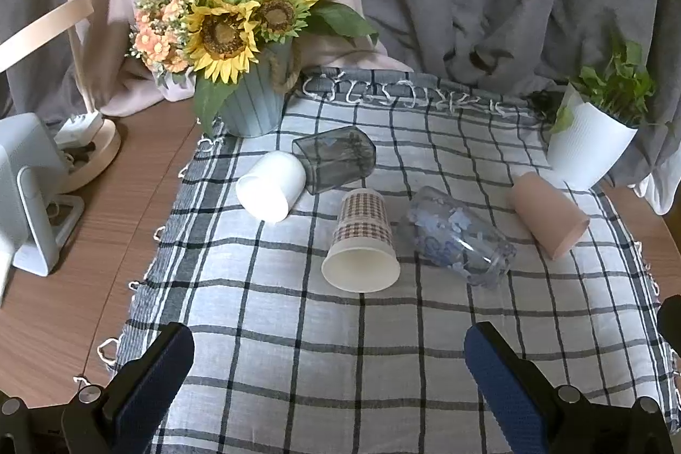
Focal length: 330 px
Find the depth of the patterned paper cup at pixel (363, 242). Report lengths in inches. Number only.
11.8
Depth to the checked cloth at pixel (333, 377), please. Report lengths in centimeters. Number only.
28.9
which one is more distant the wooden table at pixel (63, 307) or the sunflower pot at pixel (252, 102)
sunflower pot
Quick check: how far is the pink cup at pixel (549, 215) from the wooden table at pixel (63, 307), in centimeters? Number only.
62.5
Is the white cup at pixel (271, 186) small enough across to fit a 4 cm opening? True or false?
False
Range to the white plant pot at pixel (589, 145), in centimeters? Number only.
38.7
